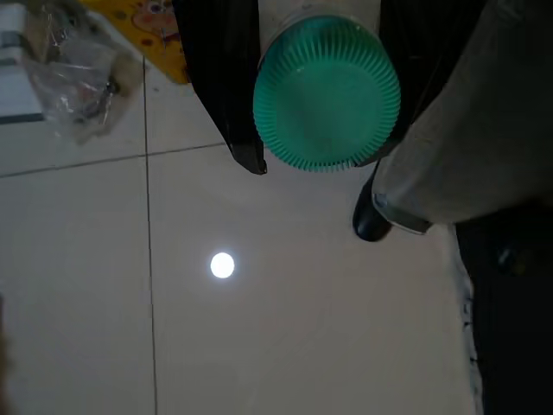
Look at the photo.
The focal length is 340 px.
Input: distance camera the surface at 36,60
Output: 64.8 cm.
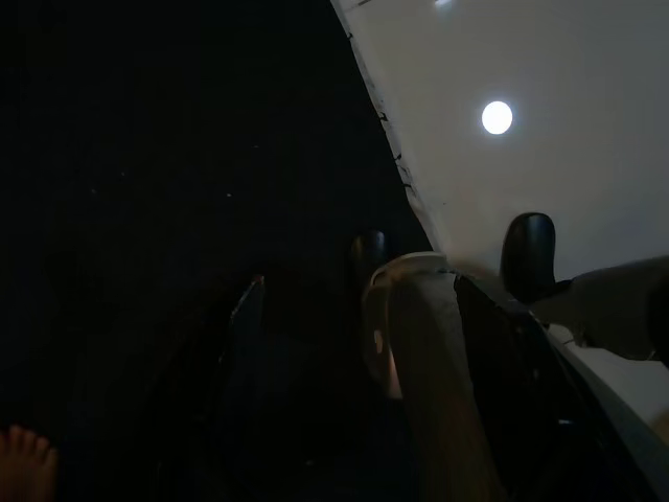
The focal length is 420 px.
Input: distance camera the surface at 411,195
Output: 55.5 cm.
